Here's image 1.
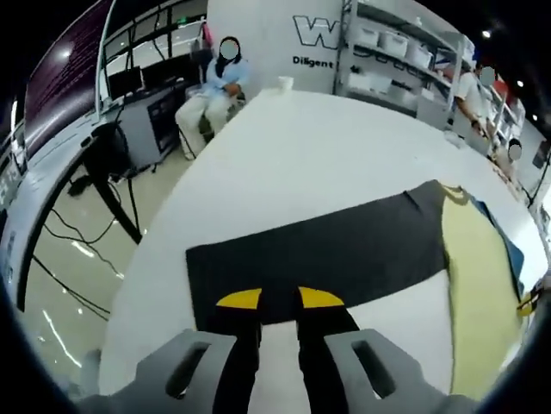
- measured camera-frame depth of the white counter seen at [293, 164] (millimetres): 303
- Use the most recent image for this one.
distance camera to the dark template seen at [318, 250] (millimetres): 191
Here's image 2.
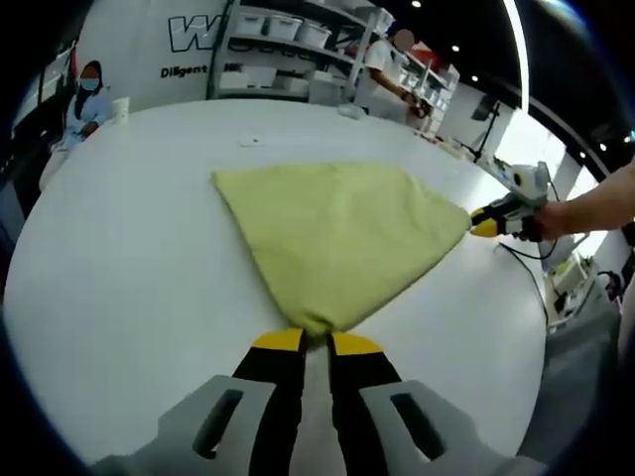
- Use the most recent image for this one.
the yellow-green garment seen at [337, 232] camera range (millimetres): 197
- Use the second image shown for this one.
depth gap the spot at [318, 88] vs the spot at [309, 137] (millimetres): 1436
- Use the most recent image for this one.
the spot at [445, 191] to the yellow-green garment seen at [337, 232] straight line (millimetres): 372
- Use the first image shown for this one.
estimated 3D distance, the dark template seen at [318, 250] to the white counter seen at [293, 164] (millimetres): 165
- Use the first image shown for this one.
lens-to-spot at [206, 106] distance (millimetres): 1452
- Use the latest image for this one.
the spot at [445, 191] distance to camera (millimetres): 425
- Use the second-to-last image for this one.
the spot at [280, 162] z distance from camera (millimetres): 305
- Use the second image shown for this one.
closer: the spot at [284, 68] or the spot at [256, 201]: spot at [256, 201]
